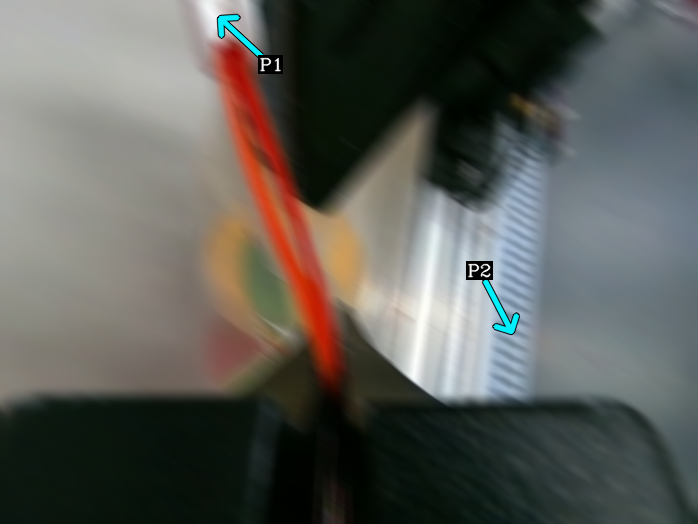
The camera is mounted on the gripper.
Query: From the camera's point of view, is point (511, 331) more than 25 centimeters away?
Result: Yep
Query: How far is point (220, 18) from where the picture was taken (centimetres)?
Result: 8.5
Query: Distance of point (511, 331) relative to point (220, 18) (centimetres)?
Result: 37.7
